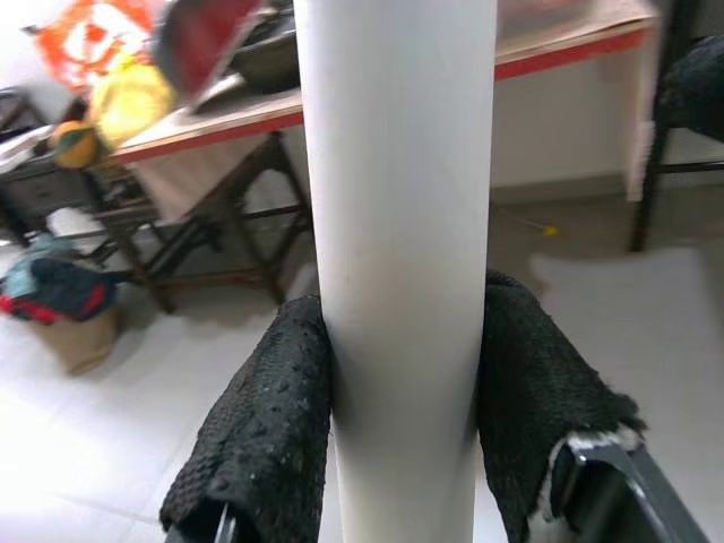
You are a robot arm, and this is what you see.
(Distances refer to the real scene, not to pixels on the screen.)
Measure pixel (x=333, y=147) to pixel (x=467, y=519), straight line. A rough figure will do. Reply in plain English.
Approximately 3 in.
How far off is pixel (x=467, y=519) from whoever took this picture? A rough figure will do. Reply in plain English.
4 in.
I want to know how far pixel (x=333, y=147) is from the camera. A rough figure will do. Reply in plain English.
Roughly 3 in from the viewpoint.
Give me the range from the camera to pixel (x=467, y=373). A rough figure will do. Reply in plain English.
About 3 in from the camera.
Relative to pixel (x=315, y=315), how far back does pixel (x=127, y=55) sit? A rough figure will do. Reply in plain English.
Approximately 47 in.
